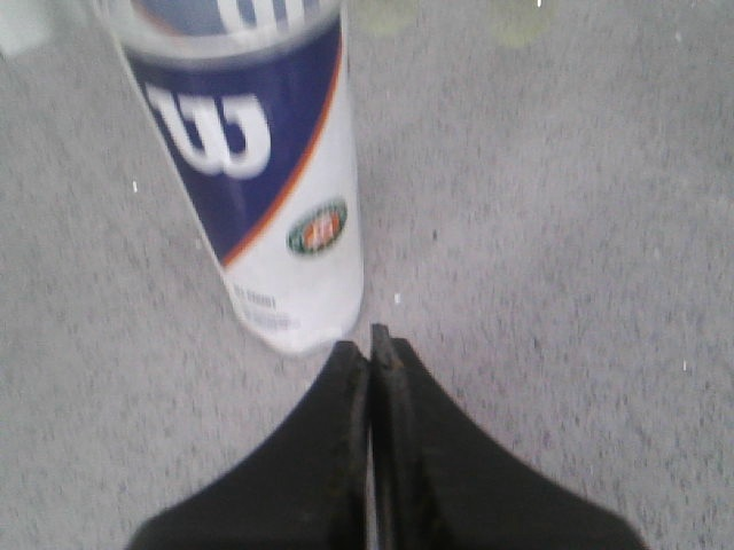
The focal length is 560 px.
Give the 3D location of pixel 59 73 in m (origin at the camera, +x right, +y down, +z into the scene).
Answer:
(-0.264, -0.150, 0.485)

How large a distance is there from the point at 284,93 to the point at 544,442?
8.46 inches

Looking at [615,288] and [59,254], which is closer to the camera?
[615,288]

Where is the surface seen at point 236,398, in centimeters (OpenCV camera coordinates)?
(-7.1, 8.1, 30.6)

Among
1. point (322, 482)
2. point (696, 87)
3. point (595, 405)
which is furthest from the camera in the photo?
point (696, 87)

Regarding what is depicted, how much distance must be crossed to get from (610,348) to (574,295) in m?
0.036

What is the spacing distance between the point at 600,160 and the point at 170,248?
0.968 feet

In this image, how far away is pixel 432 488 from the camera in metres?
0.065

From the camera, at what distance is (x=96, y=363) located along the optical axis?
1.061ft

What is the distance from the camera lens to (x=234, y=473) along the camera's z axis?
2.71 inches

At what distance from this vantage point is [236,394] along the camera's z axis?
307mm

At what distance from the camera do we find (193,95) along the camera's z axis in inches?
6.40

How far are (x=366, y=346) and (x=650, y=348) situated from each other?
0.155 m

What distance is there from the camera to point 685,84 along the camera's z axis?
42.7 cm

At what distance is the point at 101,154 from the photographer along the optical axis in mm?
424

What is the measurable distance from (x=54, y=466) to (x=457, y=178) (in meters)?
0.290

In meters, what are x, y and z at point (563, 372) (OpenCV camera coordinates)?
(0.105, 0.066, 0.302)

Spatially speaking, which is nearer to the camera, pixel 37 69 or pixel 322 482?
pixel 322 482

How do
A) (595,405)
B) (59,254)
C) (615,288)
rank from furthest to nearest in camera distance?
(59,254)
(615,288)
(595,405)

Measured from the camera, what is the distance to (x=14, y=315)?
0.346m

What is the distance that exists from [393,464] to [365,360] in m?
0.028

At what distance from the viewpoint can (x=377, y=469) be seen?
4.21 inches
